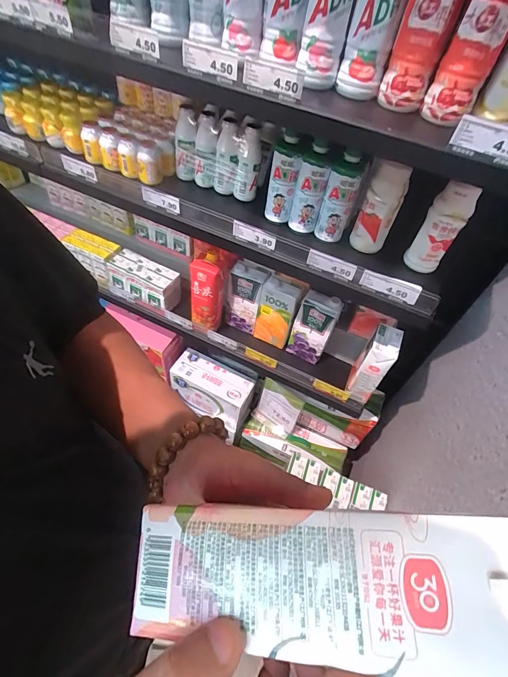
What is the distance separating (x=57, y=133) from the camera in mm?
789

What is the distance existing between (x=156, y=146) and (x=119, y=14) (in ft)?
0.668

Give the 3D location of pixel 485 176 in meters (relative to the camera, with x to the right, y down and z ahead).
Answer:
(0.300, -0.211, 0.458)

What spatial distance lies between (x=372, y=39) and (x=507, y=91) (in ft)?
0.605

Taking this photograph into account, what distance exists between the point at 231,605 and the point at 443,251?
2.157ft

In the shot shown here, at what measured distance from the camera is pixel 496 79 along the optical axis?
437 mm

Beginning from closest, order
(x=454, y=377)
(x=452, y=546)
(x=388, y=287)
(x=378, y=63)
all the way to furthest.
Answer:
1. (x=452, y=546)
2. (x=378, y=63)
3. (x=388, y=287)
4. (x=454, y=377)

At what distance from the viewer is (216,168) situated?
2.422 feet

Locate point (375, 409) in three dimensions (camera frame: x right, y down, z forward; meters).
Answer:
(0.368, 0.216, 1.049)

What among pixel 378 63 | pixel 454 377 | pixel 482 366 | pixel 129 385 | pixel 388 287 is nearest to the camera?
pixel 129 385

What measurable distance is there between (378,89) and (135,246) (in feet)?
2.463

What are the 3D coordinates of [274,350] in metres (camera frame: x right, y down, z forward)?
(0.057, 0.033, 0.984)

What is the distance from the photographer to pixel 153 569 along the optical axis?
17.9 centimetres

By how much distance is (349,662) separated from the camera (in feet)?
0.460

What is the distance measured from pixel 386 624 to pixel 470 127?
1.642 feet

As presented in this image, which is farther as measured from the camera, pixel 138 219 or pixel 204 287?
pixel 138 219

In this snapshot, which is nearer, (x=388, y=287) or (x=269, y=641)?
(x=269, y=641)

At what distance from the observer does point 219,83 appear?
0.508m

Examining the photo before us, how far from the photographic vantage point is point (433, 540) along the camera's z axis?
0.147m

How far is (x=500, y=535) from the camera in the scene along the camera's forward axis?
0.142 m

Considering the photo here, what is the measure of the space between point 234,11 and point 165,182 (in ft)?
1.217

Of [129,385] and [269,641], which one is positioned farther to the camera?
[129,385]

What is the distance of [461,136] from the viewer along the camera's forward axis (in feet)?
1.391
